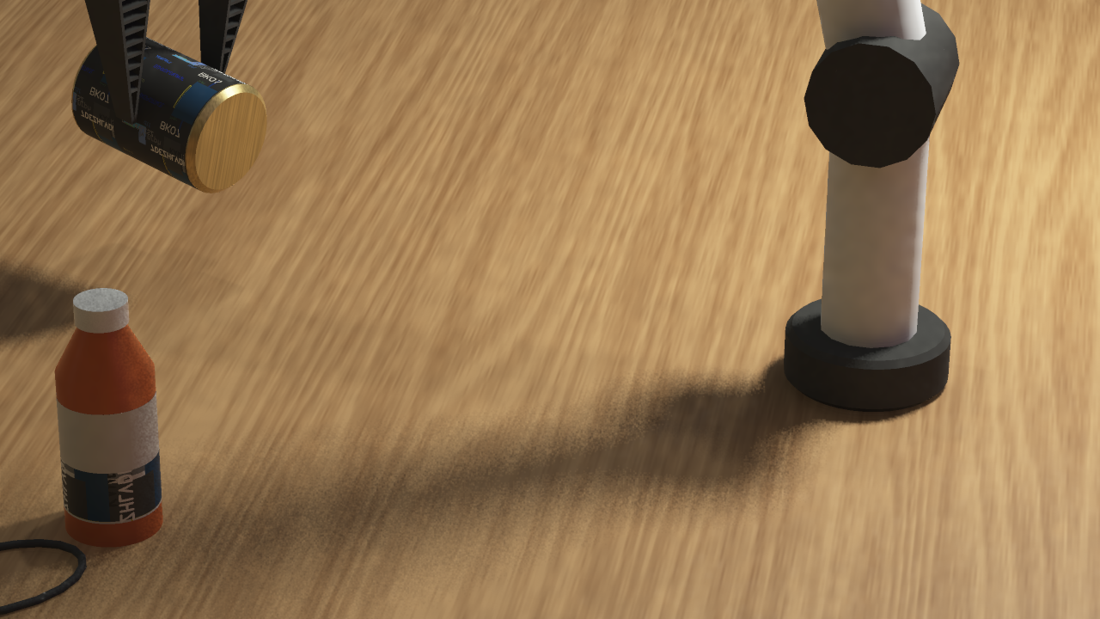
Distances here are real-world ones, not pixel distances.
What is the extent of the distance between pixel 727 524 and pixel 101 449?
1.166 feet

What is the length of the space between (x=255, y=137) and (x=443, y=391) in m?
0.216

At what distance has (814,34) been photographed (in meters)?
2.466

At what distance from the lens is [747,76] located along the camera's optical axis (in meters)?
2.382

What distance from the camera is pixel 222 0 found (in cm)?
197.2

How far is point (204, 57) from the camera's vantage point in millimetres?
2002

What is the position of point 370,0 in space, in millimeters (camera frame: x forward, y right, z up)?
(2529, -147, 253)

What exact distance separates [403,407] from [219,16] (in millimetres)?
292

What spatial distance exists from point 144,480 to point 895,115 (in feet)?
1.581

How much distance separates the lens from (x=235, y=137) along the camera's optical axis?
1960mm

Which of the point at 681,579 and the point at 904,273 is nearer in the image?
the point at 681,579

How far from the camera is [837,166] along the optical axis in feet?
6.059

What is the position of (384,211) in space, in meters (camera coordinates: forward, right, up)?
(2.146, -0.115, 0.068)

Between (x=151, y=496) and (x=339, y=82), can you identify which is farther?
(x=339, y=82)

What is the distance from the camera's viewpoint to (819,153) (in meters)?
2.246

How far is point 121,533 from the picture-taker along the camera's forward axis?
5.659ft
